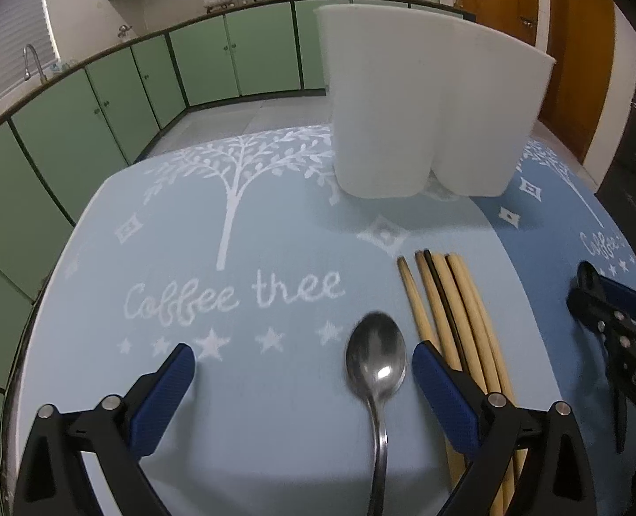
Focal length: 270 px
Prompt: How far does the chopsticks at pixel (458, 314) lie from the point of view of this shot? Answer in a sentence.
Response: That's 116 mm.

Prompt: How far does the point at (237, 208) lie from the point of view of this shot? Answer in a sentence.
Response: That's 180 mm.

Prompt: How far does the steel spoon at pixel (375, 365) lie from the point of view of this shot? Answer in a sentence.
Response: That's 103 mm.

